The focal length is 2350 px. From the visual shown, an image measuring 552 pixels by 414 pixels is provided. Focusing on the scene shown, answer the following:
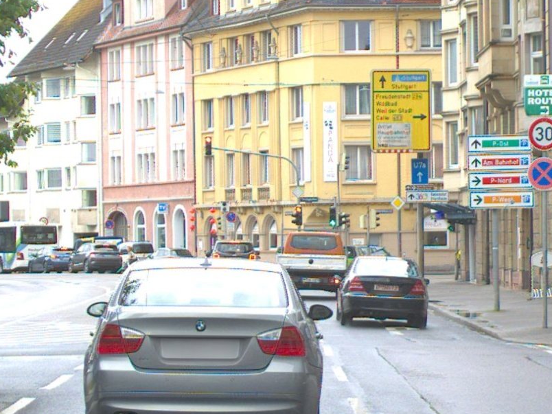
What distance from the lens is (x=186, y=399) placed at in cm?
1606

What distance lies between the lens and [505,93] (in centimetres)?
7615

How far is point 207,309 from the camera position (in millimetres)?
16464

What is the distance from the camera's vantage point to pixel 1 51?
2017cm

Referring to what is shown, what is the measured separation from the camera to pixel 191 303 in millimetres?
16924

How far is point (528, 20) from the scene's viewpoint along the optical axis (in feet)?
237

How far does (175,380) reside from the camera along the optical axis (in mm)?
16141

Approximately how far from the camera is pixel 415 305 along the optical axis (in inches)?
1770

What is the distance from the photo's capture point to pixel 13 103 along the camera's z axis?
21.0 meters
